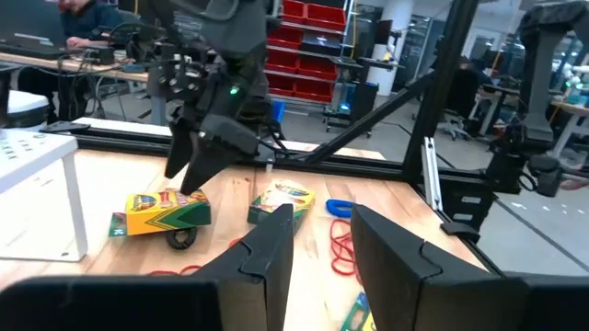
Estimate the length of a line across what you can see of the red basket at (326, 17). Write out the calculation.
True size ≈ 43.8 cm
Opposite edges: (308, 14), (345, 20)
Apparent size = √((345 - 308)² + (20 - 14)²) = 37 px
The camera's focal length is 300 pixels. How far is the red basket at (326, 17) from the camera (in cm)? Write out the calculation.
Depth = focal length · true size / apparent size = 300 · 43.8 / 37 = 355.1 cm
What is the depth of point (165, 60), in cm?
32.8
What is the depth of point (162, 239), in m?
0.37
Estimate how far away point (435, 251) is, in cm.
6.8
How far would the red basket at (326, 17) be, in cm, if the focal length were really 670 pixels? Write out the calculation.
Depth = focal length · true size / apparent size = 670 · 43.8 / 37 = 793.1 cm
